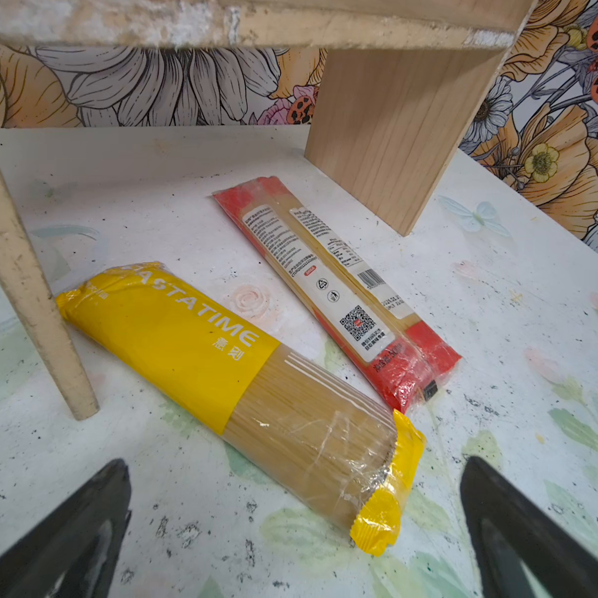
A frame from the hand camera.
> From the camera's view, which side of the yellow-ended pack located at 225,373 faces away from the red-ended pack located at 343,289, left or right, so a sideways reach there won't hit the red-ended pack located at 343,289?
Left
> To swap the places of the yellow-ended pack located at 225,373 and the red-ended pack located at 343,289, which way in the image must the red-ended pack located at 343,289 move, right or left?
Left
